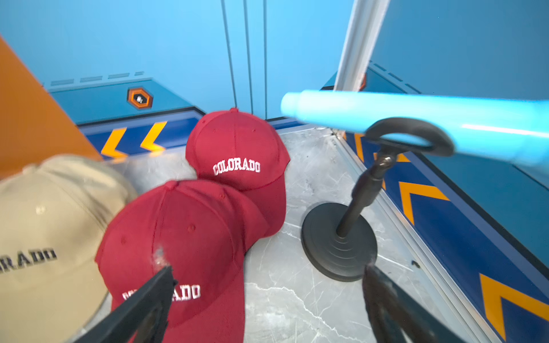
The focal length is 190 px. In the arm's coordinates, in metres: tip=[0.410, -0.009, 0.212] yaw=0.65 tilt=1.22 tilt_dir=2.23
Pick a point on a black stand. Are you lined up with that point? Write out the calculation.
Black stand: at (338, 237)
Where the gripper would land, going straight down: (273, 328)
Error right in the picture ≈ 0.099 m
Error up in the picture ≈ 0.101 m
Picture right, in the arm's axes = (cos(yaw), sin(yaw)) = (cos(0.65), sin(0.65)) = (0.796, 0.605)
Picture up, in the arm's axes = (-sin(yaw), cos(yaw)) = (-0.605, 0.796)
Move = error right × picture right + error up × picture up = 0.099 × (0.796, 0.605) + 0.101 × (-0.605, 0.796) = (0.018, 0.140) m
Goal = tip + move = (0.410, -0.009) + (0.018, 0.140) = (0.428, 0.131) m
Length of the move = √(0.018² + 0.140²) = 0.141 m
Lined up (within 0.02 m)? 0.141 ≥ 0.02, so no
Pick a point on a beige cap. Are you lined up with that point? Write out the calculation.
Beige cap: at (61, 200)
Where the gripper would land, going straight down: (273, 328)
Error right in the picture ≈ -0.280 m
Error up in the picture ≈ 0.114 m
Picture right, in the arm's axes = (cos(yaw), sin(yaw)) = (cos(0.65), sin(0.65)) = (0.796, 0.605)
Picture up, in the arm's axes = (-sin(yaw), cos(yaw)) = (-0.605, 0.796)
Move = error right × picture right + error up × picture up = -0.280 × (0.796, 0.605) + 0.114 × (-0.605, 0.796) = (-0.292, -0.079) m
Goal = tip + move = (0.410, -0.009) + (-0.292, -0.079) = (0.118, -0.088) m
Length of the move = √((-0.292)² + (-0.079)²) = 0.302 m
Lined up (within 0.02 m)? 0.302 ≥ 0.02, so no
